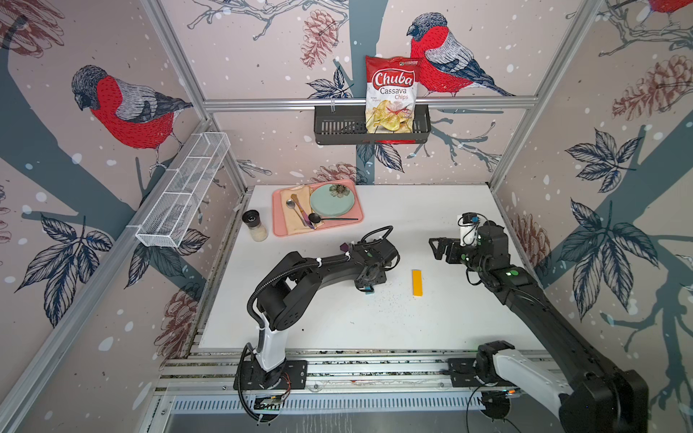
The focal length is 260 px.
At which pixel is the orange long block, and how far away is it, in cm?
(418, 277), 94.2 cm
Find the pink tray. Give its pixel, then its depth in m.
(356, 213), 1.122 m
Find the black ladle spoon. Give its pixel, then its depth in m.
(313, 218), 1.090 m
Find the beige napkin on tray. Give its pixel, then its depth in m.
(295, 225), 1.077 m
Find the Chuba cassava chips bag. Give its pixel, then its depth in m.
(391, 81), 0.839 m
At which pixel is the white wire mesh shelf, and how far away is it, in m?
(164, 223), 0.709 m
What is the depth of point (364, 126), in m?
0.92
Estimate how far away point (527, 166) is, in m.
1.05
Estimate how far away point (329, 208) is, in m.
1.12
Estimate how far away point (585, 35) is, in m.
0.77
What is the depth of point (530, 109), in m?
0.96
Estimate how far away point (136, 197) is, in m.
0.71
